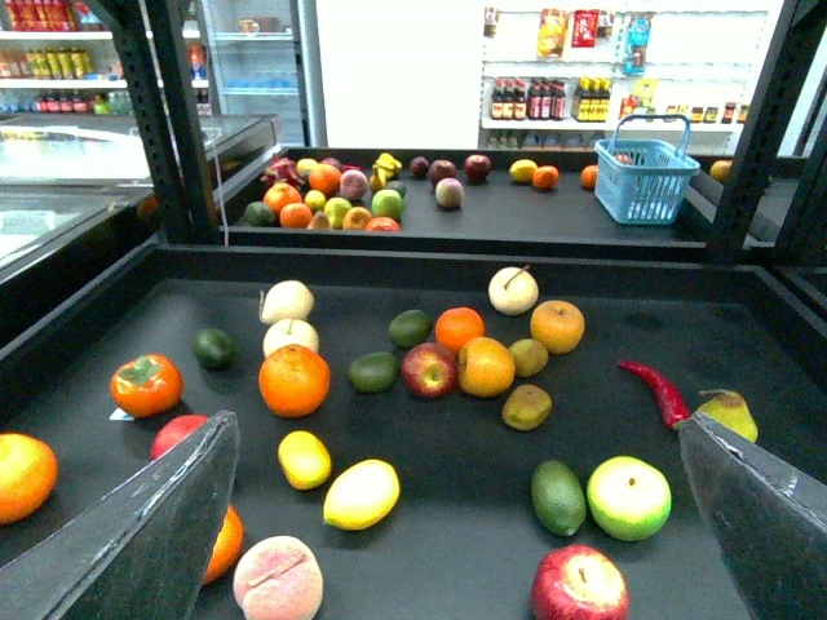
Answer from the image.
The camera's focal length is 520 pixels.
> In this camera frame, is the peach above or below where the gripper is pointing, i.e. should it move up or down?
down
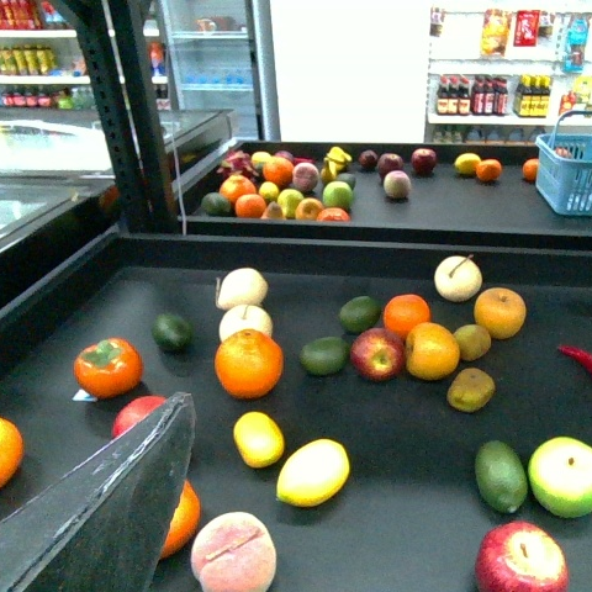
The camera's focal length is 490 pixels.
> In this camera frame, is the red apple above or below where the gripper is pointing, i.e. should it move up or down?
down
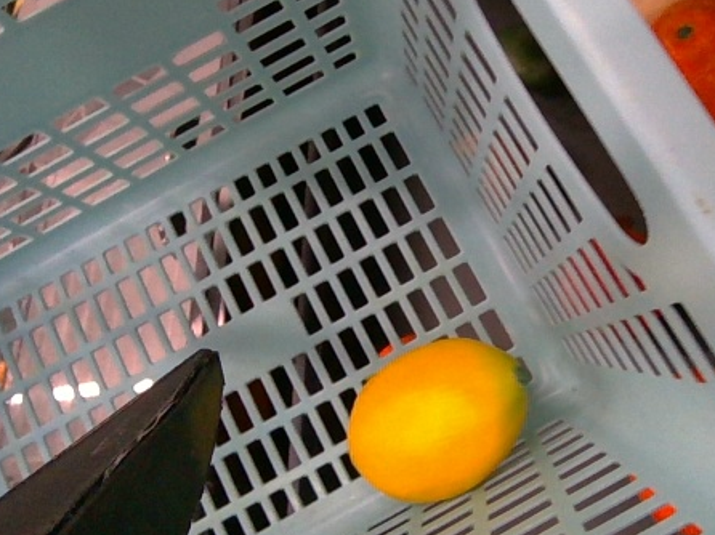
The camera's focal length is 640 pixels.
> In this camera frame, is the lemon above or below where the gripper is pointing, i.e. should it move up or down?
down
